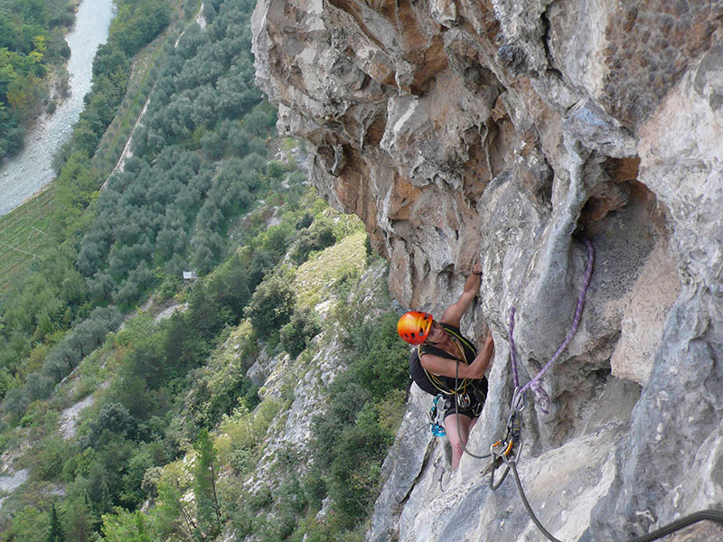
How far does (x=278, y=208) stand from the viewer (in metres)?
43.9

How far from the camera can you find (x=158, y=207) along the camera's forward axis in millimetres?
50125

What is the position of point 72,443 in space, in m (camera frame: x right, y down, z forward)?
(-16.10, 9.65, 34.25)

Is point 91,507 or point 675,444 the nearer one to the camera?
point 675,444

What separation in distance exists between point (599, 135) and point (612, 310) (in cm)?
148

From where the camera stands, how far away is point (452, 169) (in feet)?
27.5

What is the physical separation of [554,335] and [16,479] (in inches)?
1514

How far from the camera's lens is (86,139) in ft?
220

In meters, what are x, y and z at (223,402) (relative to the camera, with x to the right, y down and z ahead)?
(-6.63, 6.33, 29.55)

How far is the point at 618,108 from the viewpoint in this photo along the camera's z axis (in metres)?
3.97

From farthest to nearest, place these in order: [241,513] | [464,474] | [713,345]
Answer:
[241,513] → [464,474] → [713,345]

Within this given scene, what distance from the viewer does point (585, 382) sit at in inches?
219

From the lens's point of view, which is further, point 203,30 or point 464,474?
point 203,30

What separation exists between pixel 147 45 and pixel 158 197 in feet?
119

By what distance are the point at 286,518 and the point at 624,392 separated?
50.4 feet

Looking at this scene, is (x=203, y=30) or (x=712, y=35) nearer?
(x=712, y=35)

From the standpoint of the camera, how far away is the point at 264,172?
49.0m

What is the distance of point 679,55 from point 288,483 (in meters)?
18.6

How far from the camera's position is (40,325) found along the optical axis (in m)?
49.0

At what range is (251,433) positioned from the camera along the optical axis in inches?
952

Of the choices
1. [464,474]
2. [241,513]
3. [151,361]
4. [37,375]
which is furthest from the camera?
[37,375]

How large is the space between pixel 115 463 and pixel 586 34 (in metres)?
32.1

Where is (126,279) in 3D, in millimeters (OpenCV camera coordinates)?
(-18446, 673, 48125)
